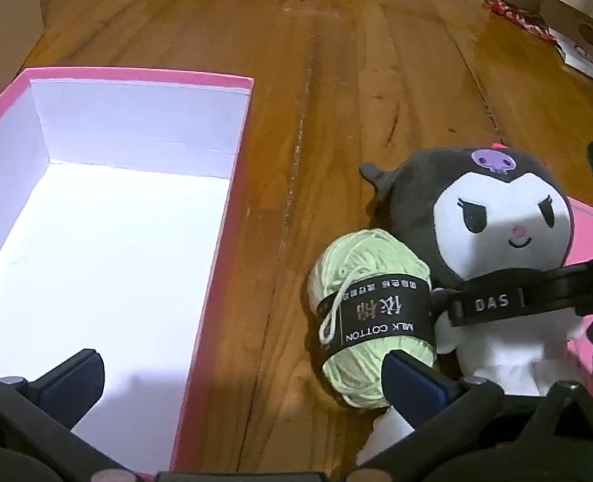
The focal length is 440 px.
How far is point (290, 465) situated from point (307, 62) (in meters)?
0.520

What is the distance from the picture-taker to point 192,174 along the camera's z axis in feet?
1.291

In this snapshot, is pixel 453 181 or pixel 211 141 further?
pixel 211 141

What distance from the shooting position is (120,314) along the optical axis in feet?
0.980

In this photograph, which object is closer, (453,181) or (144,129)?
(453,181)

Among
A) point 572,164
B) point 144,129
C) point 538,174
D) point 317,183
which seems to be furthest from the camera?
point 572,164

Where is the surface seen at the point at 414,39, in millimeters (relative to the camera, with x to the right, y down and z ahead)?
(225, -368, 731)

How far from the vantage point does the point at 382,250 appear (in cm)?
28.5

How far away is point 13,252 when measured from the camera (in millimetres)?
313

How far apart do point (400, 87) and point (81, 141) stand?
432mm

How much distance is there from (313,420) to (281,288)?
107 millimetres

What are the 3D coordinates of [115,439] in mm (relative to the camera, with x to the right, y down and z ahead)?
(-112, 126, 241)

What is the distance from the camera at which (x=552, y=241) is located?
26.4cm

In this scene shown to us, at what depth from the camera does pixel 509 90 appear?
674 millimetres

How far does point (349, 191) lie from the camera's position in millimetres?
425

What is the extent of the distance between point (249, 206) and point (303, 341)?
0.137 m

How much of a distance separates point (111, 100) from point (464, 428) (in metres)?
0.353

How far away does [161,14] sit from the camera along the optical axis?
65.3 centimetres

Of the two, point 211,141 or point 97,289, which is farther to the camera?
point 211,141

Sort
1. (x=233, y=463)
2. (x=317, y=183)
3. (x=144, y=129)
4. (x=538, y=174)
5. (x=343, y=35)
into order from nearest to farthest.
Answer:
(x=233, y=463)
(x=538, y=174)
(x=144, y=129)
(x=317, y=183)
(x=343, y=35)

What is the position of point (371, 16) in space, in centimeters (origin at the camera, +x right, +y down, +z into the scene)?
(15.7, -43.7, 77.6)

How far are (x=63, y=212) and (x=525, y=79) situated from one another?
812 mm

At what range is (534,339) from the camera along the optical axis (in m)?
0.246
